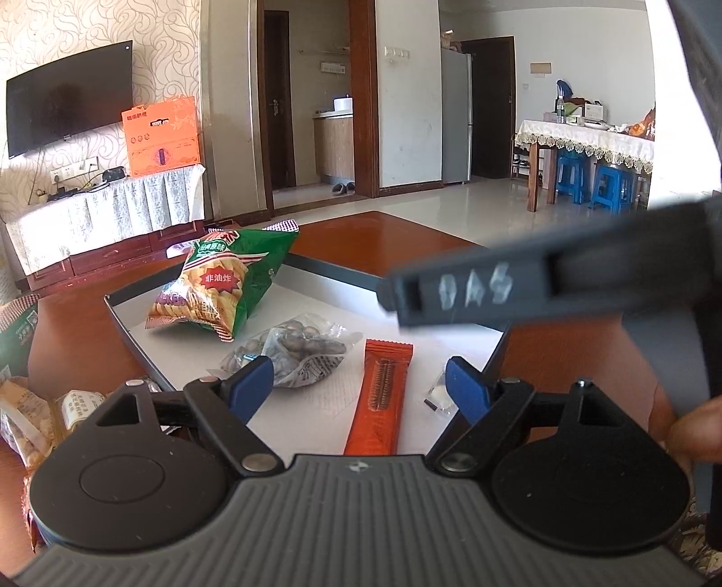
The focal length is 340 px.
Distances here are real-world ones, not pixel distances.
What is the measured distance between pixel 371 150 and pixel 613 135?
6.442ft

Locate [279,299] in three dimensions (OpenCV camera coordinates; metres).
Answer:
(-0.080, 0.017, 0.326)

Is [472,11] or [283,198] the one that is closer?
[283,198]

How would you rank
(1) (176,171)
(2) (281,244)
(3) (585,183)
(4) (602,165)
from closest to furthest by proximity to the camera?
1. (2) (281,244)
2. (1) (176,171)
3. (4) (602,165)
4. (3) (585,183)

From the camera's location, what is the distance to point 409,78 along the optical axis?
2617 mm

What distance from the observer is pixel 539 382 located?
0.216 m

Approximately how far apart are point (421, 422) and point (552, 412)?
4.25 inches

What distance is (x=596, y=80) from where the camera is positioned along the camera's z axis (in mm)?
2631

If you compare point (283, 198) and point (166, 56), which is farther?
point (283, 198)

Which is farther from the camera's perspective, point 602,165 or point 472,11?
point 472,11

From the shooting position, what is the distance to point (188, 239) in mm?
1729

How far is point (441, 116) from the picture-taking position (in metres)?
2.980

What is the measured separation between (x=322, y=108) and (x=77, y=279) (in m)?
3.127

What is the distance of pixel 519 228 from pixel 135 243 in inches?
94.12

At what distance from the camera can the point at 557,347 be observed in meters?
0.248

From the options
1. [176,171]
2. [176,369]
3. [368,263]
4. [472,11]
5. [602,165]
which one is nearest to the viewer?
[176,369]

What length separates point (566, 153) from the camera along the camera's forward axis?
9.479 ft

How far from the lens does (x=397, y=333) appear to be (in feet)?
0.872

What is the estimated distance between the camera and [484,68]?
372.8 cm

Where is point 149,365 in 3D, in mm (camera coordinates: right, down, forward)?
(-134, 53, 179)

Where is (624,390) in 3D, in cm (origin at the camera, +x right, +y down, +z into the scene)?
(19.9, 8.2, 18.4)

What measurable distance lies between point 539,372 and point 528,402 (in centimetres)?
17.0

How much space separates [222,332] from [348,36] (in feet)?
13.958
